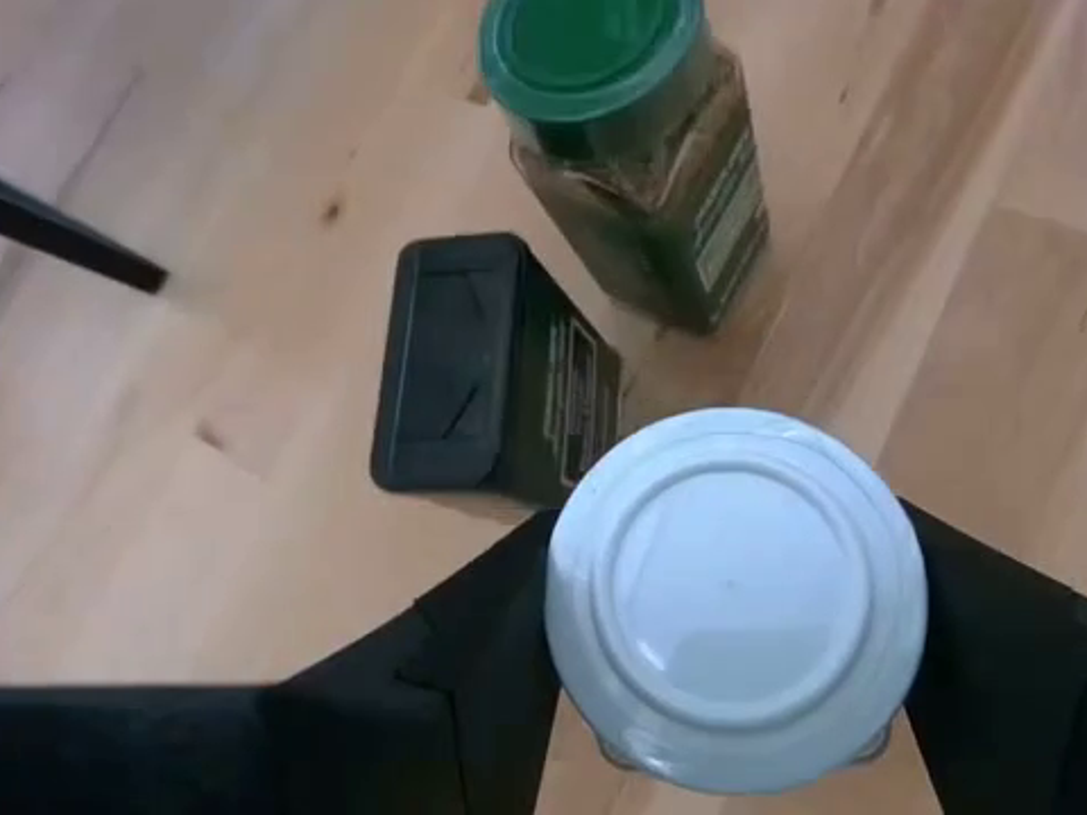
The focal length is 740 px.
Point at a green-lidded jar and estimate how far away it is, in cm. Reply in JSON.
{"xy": [614, 78], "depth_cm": 13.1}
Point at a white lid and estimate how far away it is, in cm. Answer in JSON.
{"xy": [739, 589], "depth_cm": 8.3}
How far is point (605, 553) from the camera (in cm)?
8.6
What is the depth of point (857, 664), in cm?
7.9
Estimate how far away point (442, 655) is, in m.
0.062
